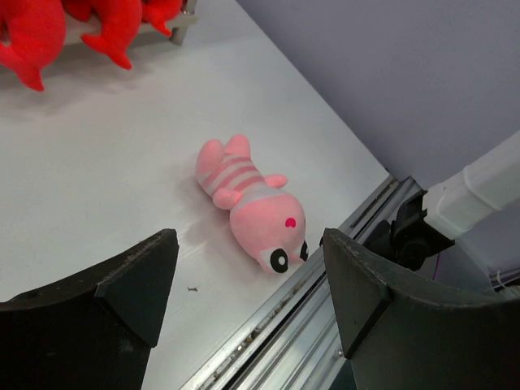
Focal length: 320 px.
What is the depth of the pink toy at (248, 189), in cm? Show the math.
Real size ≈ 18.9 cm
Opposite edges: (215, 140), (297, 262)
Size in pixels = √((297 − 215)² + (262 − 140)²) = 147 px
Distance from the camera = focal length × real size / size in pixels = 320 × 18.9 / 147 = 41.1 cm
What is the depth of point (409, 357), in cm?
6.7
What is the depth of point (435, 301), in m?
0.064
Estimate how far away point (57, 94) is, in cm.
41.2
